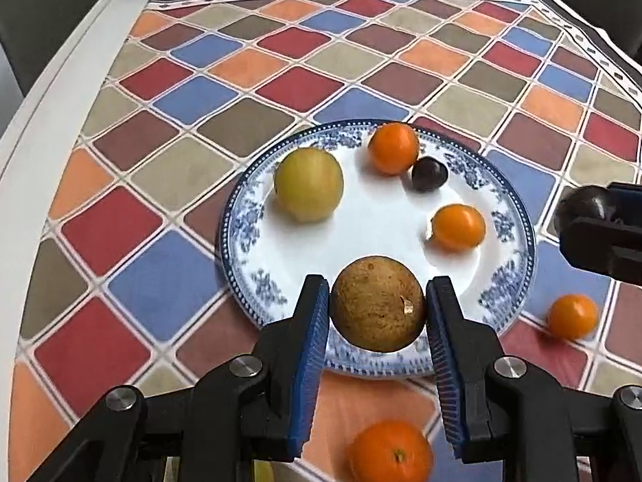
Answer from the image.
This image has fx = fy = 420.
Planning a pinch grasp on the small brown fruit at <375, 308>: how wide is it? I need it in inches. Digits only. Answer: 1.0
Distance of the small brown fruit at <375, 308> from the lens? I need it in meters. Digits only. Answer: 0.109
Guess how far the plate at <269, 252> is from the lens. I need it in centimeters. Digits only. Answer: 26.5
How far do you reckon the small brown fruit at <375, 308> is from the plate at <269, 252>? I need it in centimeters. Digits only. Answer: 17.1
